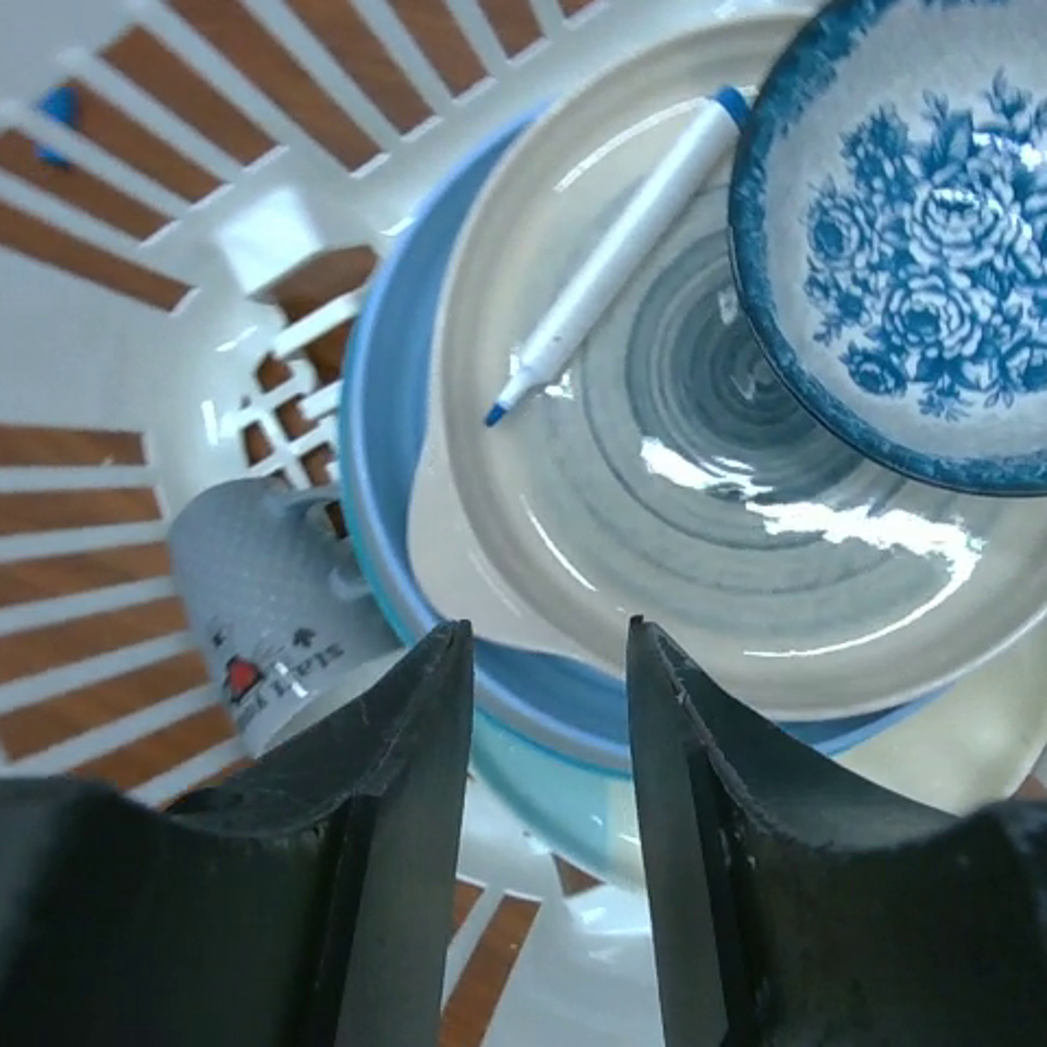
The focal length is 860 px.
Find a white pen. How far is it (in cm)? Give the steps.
Pixel: (714, 131)
Edges: (492, 424), (740, 94)
Apparent size = √((740 − 492)² + (424 − 94)²) = 413 px
Real size ≈ 11.1 cm
Distance = focal length × real size / apparent size = 860 × 11.1 / 413 = 23.1 cm
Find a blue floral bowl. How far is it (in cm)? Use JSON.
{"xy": [984, 219], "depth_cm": 21.7}
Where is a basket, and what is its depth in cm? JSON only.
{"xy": [88, 337], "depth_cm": 28.8}
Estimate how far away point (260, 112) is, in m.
0.251
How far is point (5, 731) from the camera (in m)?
0.232
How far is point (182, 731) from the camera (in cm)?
28.4
